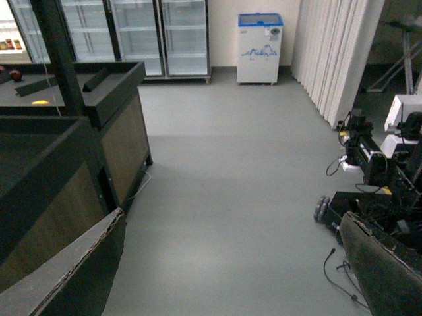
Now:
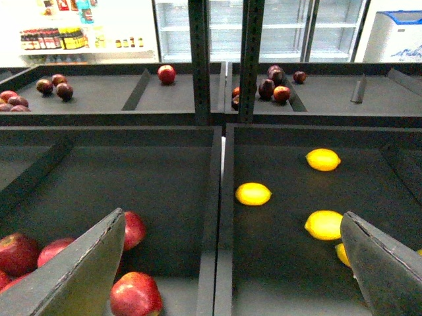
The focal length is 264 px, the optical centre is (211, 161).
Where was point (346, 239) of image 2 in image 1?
on the gripper
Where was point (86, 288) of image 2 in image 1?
on the gripper
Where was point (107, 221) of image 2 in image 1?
on the gripper
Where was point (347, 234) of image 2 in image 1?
on the gripper
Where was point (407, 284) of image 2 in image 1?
on the gripper
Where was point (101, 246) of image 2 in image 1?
on the gripper
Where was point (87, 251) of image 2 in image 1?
on the gripper
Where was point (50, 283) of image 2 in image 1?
on the gripper
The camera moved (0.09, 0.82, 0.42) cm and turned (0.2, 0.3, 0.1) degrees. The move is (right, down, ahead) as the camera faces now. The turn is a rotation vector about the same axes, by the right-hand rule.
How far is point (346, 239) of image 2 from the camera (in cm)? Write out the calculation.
Match in image 1: it moves with the camera, so can't triangulate
Estimated depth ≈ 9.8 cm
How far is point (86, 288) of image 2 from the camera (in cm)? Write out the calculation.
Match in image 1: it moves with the camera, so can't triangulate
Estimated depth ≈ 7.4 cm
